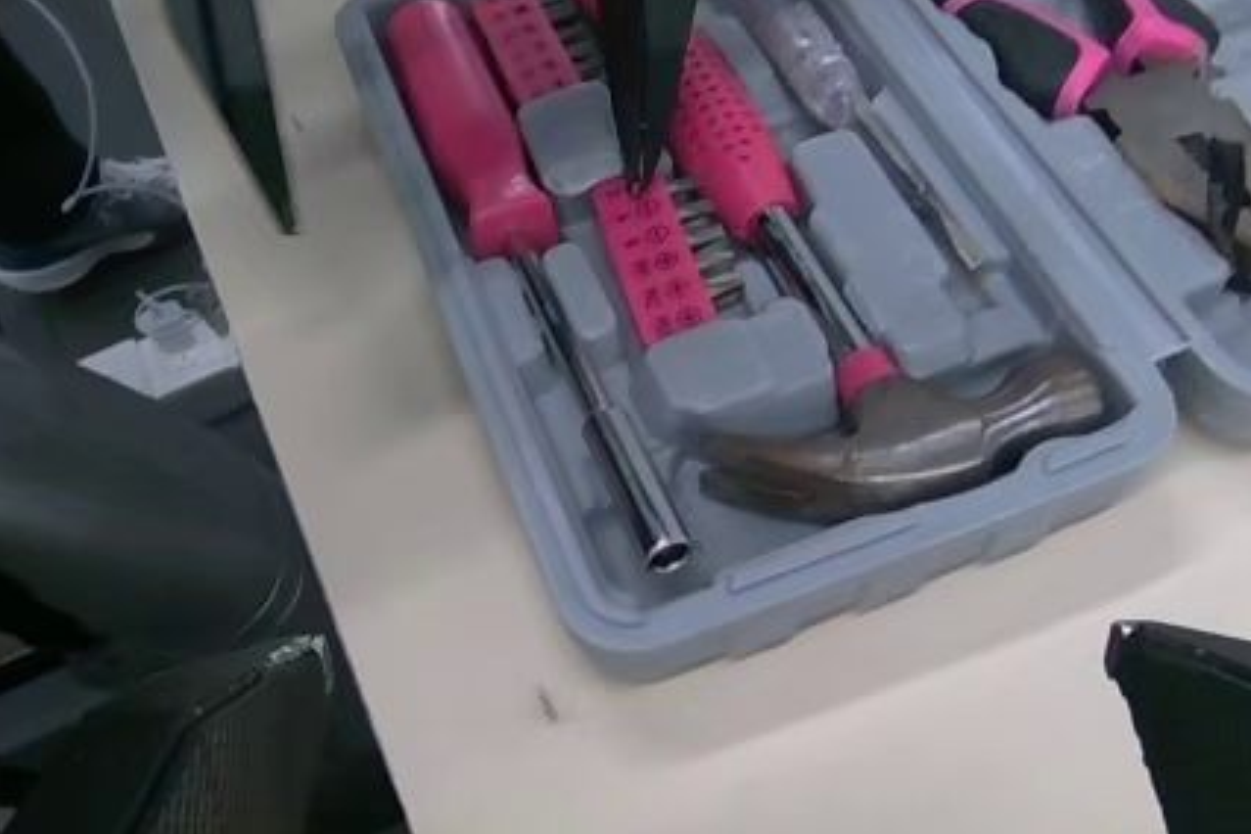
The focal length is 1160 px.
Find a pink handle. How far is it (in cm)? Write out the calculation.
Location: (459, 107)
Endpoints: (428, 149), (507, 111)
Apparent size = sqrt((507 - 428)^2 + (149 - 111)^2) = 88 px
Physical size ≈ 2.0 cm
Distance from the camera = focal length * physical size / apparent size = 1160 * 2.0 / 88 = 26.4 cm
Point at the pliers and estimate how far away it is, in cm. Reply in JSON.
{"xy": [1129, 77], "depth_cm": 25.2}
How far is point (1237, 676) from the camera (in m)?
0.08
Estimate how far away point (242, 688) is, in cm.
8.4
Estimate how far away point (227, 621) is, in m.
0.42
